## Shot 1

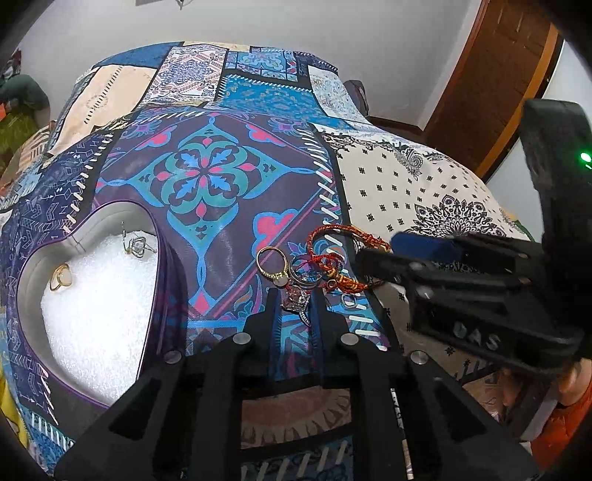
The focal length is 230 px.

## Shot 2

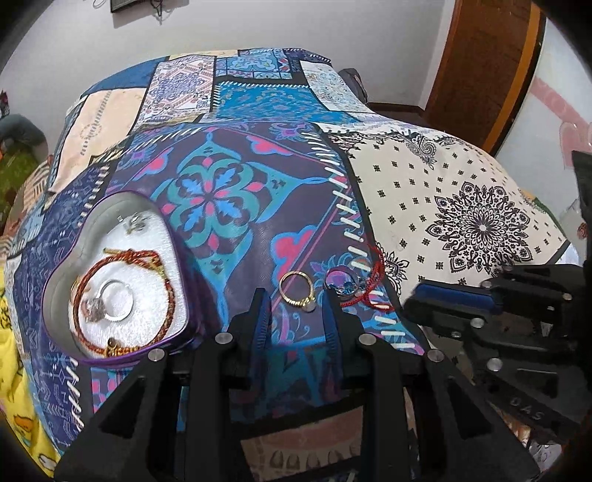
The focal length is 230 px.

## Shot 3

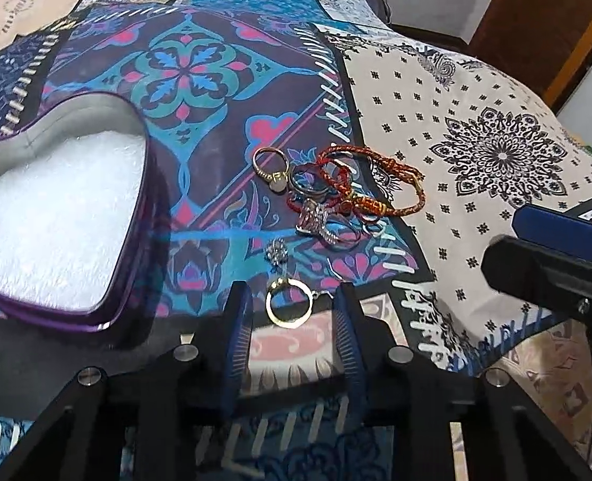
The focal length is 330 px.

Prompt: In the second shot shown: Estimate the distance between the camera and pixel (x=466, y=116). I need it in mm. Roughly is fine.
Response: 1197 millimetres.

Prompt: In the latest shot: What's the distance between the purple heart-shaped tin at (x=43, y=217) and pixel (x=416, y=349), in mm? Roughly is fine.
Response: 152 millimetres.

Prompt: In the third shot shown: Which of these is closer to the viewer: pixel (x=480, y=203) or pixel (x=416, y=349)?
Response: Pixel (x=416, y=349).

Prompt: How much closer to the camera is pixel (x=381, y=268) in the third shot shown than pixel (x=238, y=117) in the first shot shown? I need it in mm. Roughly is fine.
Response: 52 millimetres.

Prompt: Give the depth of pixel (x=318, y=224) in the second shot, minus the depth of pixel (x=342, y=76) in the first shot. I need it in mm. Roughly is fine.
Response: -1094 millimetres.

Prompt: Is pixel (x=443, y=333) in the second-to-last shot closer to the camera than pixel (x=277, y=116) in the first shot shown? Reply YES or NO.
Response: YES.

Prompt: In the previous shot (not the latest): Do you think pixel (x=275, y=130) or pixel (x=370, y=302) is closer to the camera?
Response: Pixel (x=370, y=302).

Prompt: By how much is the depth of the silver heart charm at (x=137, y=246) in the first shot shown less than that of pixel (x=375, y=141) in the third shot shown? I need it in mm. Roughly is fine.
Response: 102 millimetres.

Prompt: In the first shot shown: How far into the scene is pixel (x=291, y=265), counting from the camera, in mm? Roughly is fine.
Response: 139 millimetres.

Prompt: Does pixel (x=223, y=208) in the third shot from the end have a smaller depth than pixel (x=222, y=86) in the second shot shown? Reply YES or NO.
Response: YES.

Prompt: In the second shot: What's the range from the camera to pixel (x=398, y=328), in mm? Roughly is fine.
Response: 116 millimetres.

